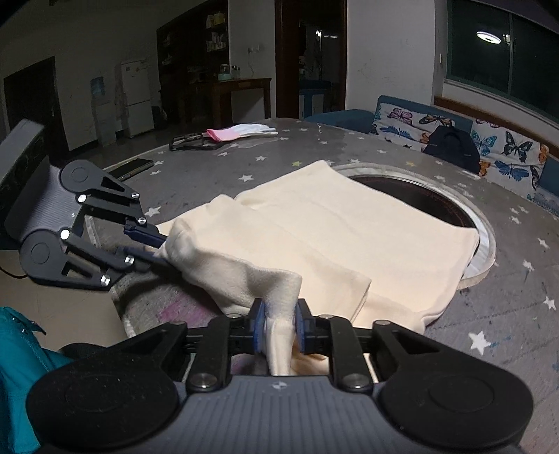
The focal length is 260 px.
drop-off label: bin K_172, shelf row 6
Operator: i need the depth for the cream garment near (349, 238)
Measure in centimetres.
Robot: 27.4 cm.
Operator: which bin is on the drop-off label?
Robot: the drop-off label says bin K_172.
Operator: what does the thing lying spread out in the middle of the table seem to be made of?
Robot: soft fabric
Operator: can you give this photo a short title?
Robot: robot gripper handling a garment
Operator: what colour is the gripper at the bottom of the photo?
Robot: black
